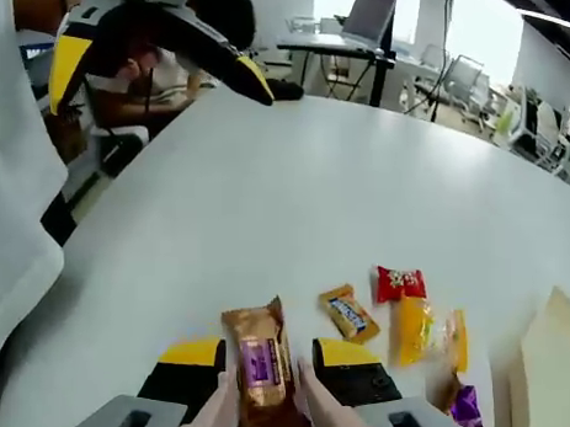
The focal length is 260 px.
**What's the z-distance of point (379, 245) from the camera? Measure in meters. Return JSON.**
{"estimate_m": 0.213}

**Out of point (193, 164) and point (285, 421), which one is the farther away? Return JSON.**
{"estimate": "point (193, 164)"}

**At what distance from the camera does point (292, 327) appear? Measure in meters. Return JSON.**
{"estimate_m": 0.155}

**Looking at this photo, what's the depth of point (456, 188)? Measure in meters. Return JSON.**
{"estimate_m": 0.297}

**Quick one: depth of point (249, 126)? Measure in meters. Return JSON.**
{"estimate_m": 0.358}

